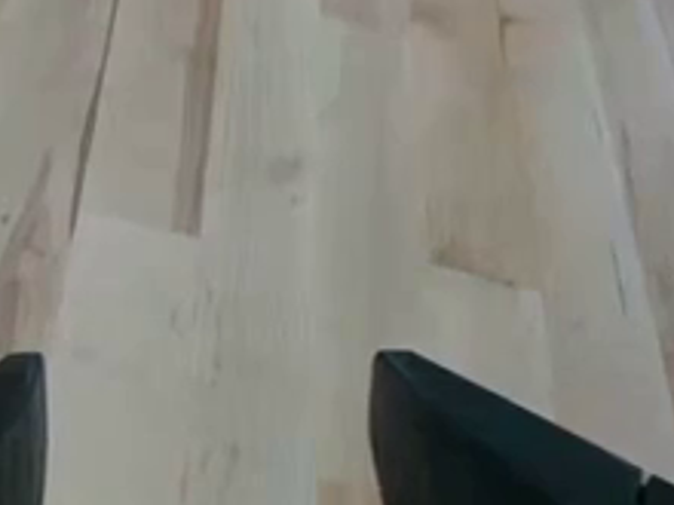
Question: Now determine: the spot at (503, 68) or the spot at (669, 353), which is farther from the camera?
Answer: The spot at (503, 68).

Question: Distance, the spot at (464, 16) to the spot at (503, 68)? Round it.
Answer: About 3cm.

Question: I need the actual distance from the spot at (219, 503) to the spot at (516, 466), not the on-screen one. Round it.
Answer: About 22cm.

